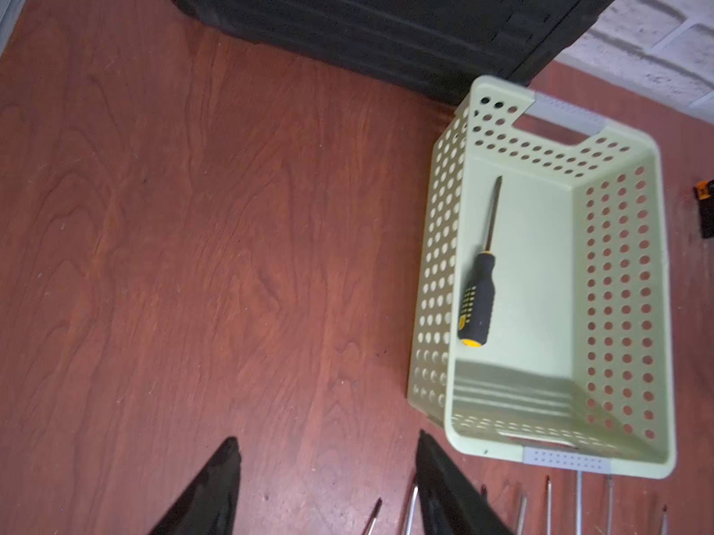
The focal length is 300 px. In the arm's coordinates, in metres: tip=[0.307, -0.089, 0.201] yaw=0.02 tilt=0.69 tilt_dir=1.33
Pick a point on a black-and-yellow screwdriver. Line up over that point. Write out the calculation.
Black-and-yellow screwdriver: at (479, 297)
Going straight down, the gripper lands at: (289, 371)
Offset right in the image ≈ 0.185 m
Offset up in the image ≈ 0.064 m
Image right, in the arm's axes = (cos(yaw), sin(yaw)) = (cos(0.02), sin(0.02)) = (1.000, 0.020)
Image up, in the arm's axes = (-sin(yaw), cos(yaw)) = (-0.020, 1.000)
Move = offset right * image right + offset up * image up = 0.185 * (1.000, 0.020) + 0.064 * (-0.020, 1.000) = (0.184, 0.068) m
Target = tip + move = (0.307, -0.089) + (0.184, 0.068) = (0.491, -0.021) m
Length of the move = sqrt(0.184^2 + 0.068^2) = 0.196 m
Lined up to begin with (within 0.02 m)? 0.196 >= 0.02, so no
